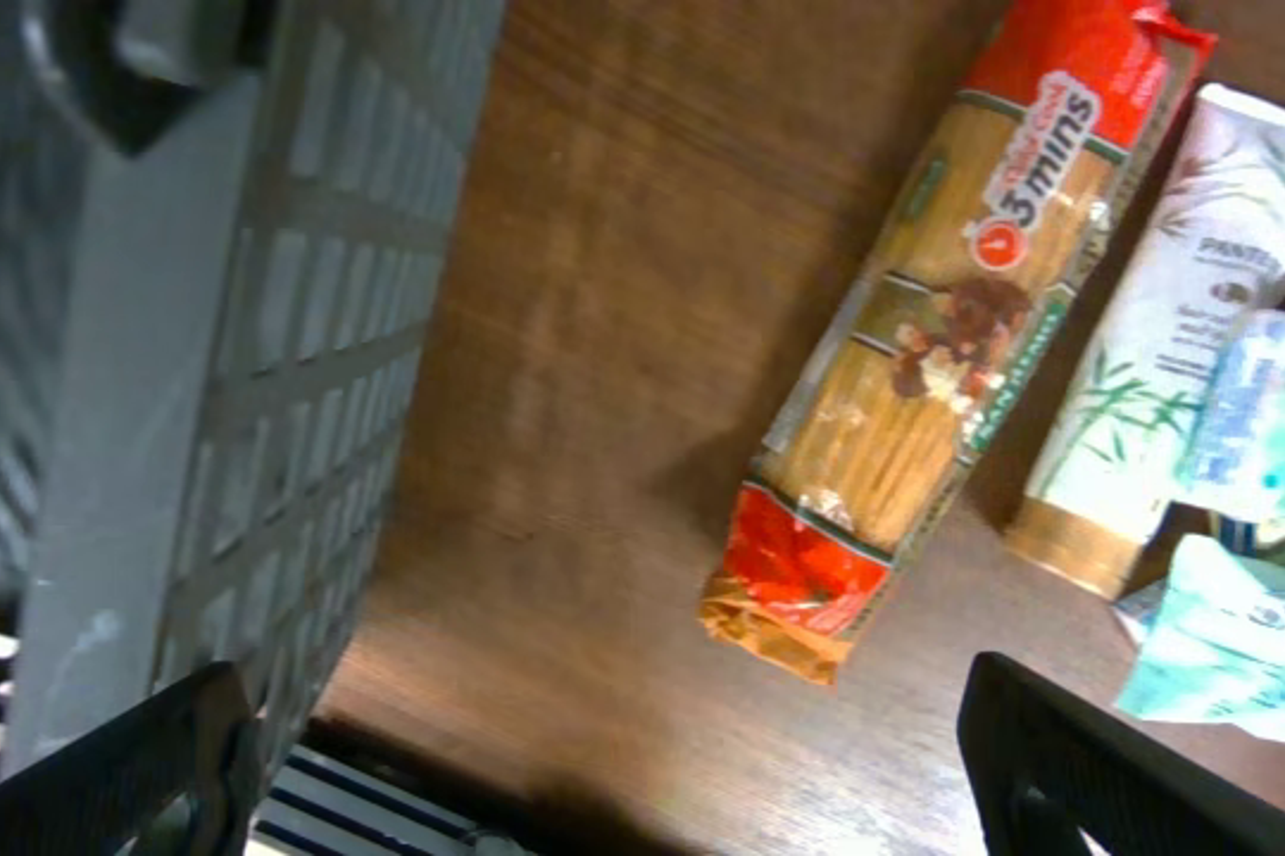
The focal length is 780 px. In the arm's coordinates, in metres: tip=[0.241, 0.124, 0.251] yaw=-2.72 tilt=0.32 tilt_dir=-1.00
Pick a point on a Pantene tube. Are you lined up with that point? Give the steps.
Pantene tube: at (1267, 186)
Spot straight below the gripper: (636, 424)
Gap right in the picture ≈ 0.249 m
Gap up in the picture ≈ 0.102 m
Picture right, in the arm's axes = (cos(yaw), sin(yaw)) = (cos(-2.72), sin(-2.72)) = (-0.912, -0.409)
Picture up, in the arm's axes = (-sin(yaw), cos(yaw)) = (0.409, -0.912)
Move = gap right × picture right + gap up × picture up = 0.249 × (-0.912, -0.409) + 0.102 × (0.409, -0.912) = (-0.185, -0.195) m
Goal = tip + move = (0.241, 0.124) + (-0.185, -0.195) = (0.056, -0.071) m
Length of the move = √((-0.185)² + (-0.195)²) = 0.269 m
Lined up (within 0.02 m)? 0.269 ≥ 0.02, so no
